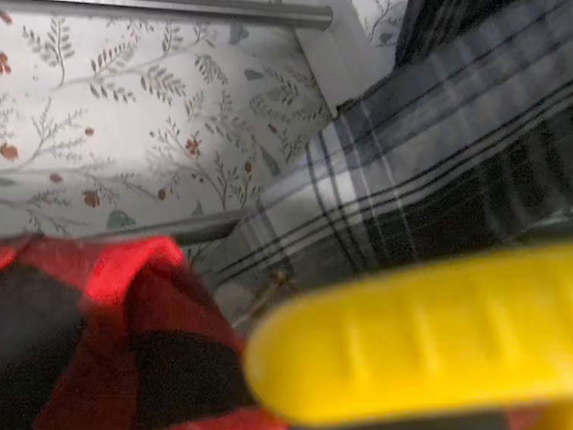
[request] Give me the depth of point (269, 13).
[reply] approximately 453 mm
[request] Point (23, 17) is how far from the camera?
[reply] approximately 321 mm
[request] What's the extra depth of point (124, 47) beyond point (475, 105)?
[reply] approximately 112 mm
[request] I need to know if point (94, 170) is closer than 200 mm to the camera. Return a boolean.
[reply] false
